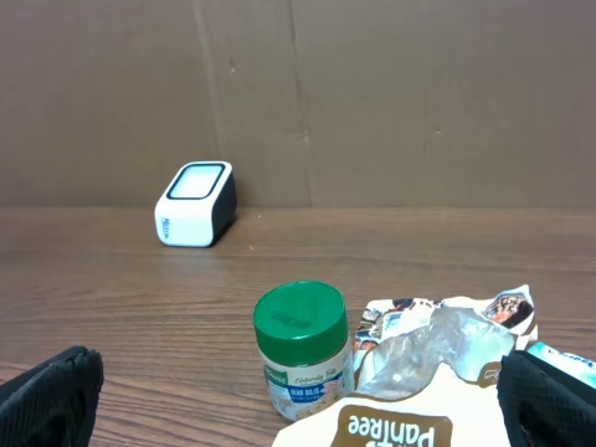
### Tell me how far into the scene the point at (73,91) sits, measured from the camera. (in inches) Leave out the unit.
27.5

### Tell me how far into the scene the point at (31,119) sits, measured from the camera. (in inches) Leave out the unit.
29.7

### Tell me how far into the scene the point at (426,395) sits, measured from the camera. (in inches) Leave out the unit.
9.6

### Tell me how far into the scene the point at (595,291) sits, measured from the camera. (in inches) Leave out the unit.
15.2

